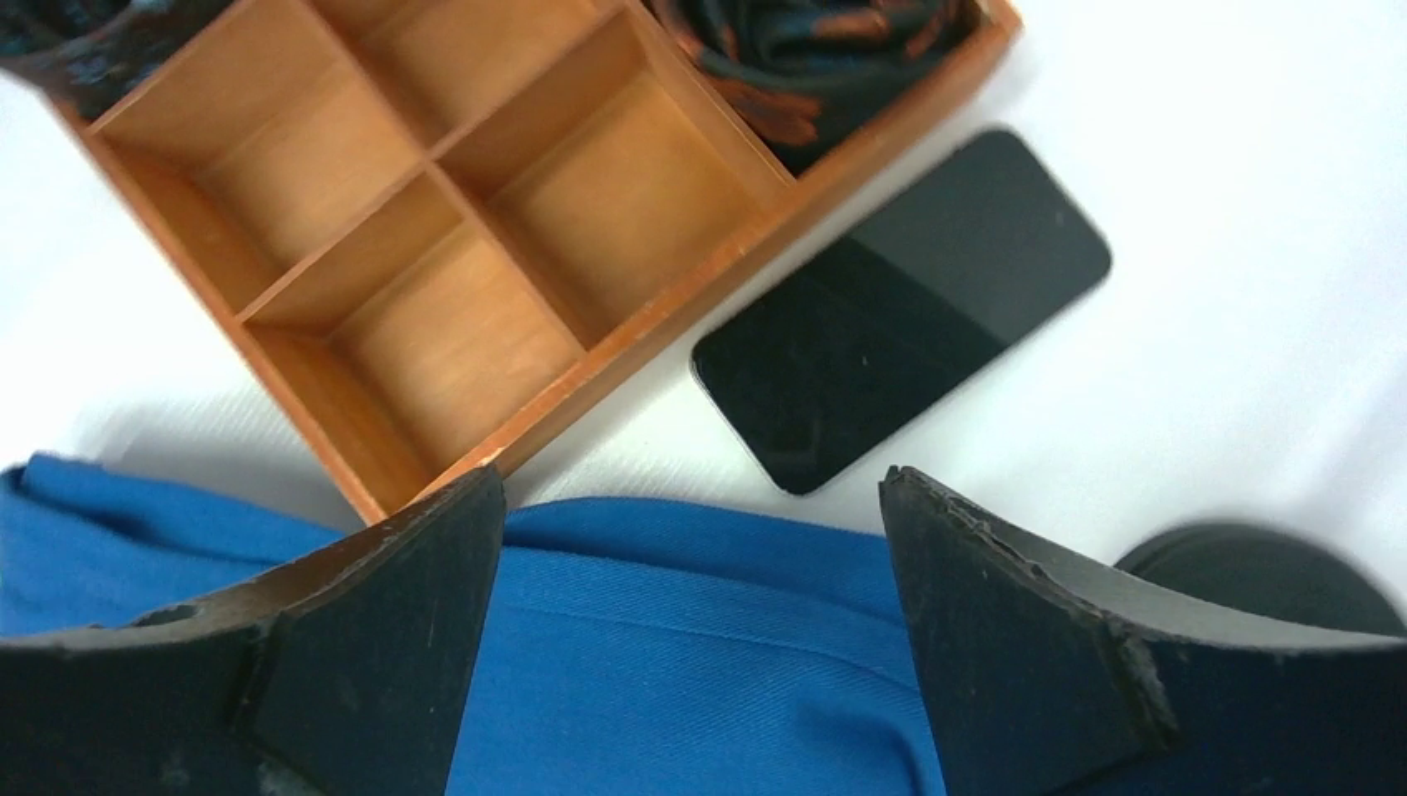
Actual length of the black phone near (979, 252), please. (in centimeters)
14.5 centimeters.

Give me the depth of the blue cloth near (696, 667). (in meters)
0.225 meters.

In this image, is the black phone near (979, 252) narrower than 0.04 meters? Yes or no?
No.

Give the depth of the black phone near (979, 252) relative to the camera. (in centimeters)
25.8 centimeters.

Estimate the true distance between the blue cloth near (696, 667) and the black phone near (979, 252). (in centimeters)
17.4 centimeters.

